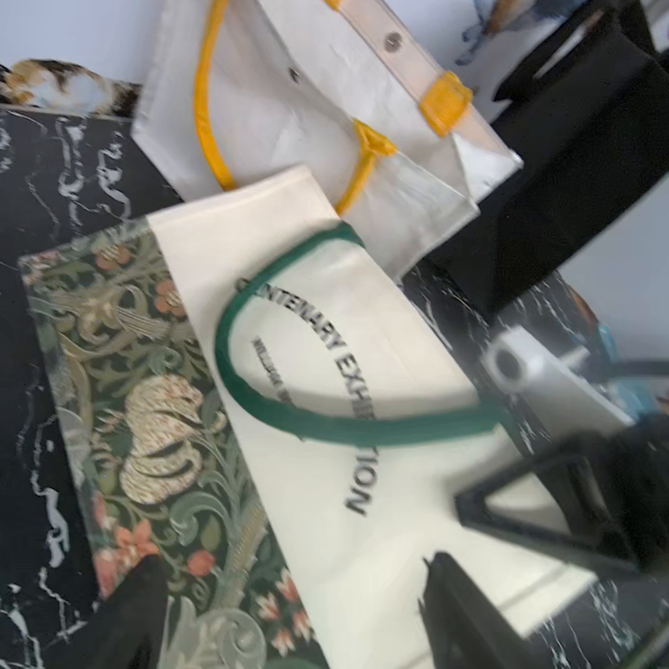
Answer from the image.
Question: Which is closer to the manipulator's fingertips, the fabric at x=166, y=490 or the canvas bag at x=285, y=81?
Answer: The fabric is the closer one.

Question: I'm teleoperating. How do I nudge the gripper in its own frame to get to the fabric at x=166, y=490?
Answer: You'd move 7.4 cm left, 8.6 cm down and 10.9 cm forward.

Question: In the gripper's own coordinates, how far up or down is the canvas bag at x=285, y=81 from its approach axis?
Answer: It's 11.0 cm up in the gripper's frame.

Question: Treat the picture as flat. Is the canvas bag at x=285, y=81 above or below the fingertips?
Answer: The canvas bag at x=285, y=81 appears above the fingertips in the picture.

